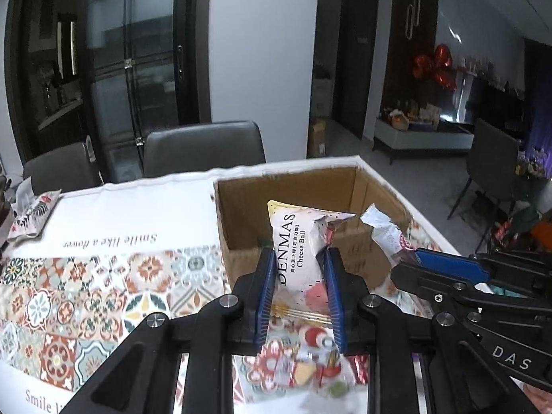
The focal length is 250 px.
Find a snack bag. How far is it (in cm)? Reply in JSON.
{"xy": [303, 232], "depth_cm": 11.9}
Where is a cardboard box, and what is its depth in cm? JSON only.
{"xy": [343, 189], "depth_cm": 41.3}
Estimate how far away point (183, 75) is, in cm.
118.0
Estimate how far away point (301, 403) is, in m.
0.216
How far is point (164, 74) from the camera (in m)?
1.152
